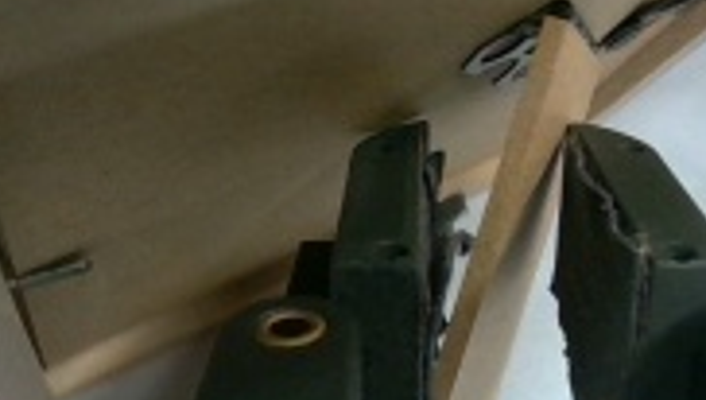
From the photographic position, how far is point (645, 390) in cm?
7.4

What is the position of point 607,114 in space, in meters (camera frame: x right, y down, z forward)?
(0.057, -0.019, 0.185)

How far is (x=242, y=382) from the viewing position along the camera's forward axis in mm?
64

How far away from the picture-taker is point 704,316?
2.83 inches

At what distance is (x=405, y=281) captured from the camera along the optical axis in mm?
73

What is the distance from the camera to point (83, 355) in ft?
0.465

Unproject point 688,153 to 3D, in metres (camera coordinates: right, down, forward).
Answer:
(0.076, -0.011, 0.186)

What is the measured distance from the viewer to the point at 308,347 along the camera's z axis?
0.068m

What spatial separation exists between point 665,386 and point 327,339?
0.102 feet

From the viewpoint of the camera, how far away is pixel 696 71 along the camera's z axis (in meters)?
0.199

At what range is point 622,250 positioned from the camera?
0.248 ft

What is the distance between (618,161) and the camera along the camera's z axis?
0.087 metres

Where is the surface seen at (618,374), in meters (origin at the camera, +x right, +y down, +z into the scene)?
(0.024, 0.016, 0.076)
